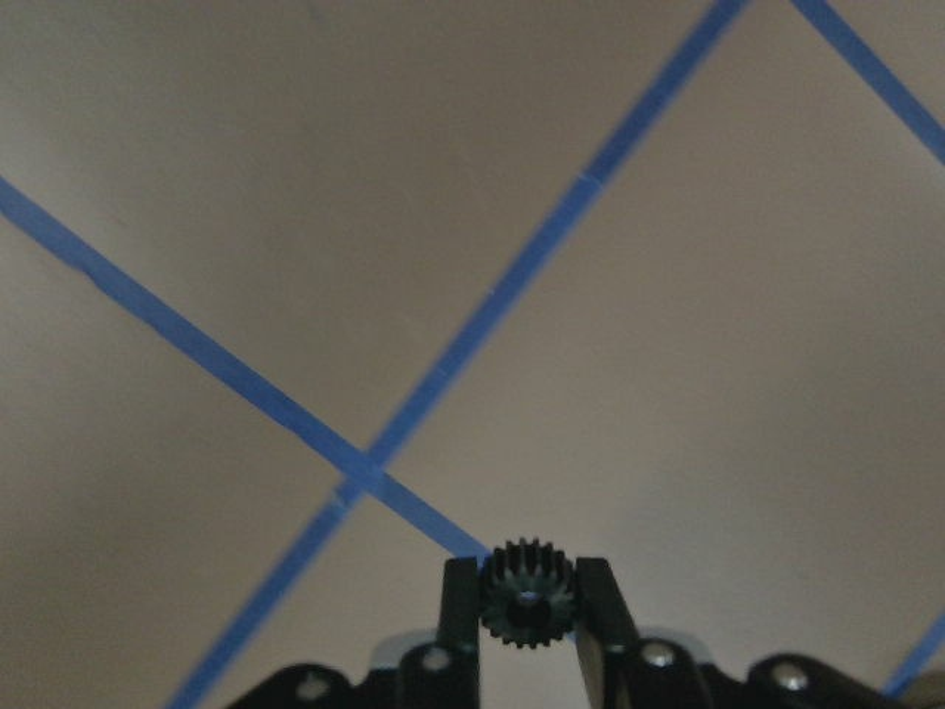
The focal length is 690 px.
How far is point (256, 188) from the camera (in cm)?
23.7
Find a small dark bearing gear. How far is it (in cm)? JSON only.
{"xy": [529, 606], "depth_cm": 14.4}
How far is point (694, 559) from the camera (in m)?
0.28
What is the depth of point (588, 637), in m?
0.14
